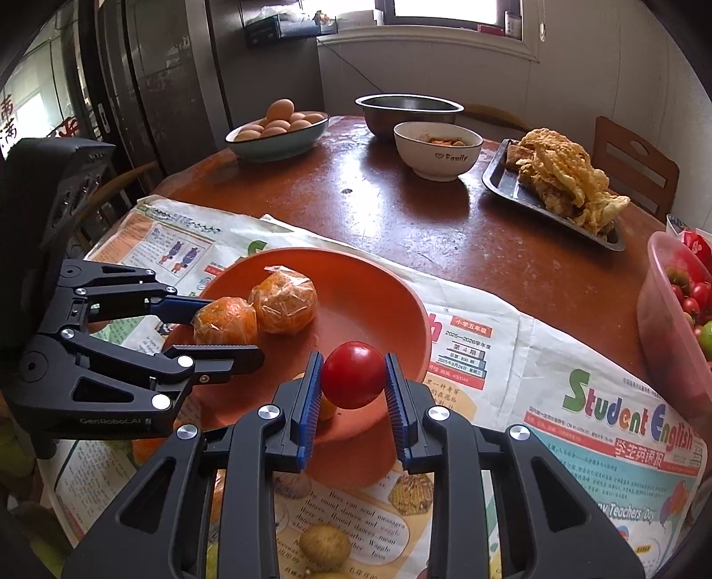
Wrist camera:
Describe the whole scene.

Two black grippers reach over a brown wooden table partly covered with newspaper, and one of them holds a shiny red tomato above an orange-red bowl. Orange fruits in clear plastic wrap are in the bowl. Farther back are a bowl of eggs, a metal bowl, a white bowl and a tray of golden, crinkly food, with a pink basket at the right.

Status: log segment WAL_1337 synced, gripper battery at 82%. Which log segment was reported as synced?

WAL_1337

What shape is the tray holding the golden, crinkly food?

Rectangular

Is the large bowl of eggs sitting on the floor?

No, the bowl of eggs is on the table.

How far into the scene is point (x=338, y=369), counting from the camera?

10.8 cm

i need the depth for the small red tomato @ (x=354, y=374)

10.5 cm

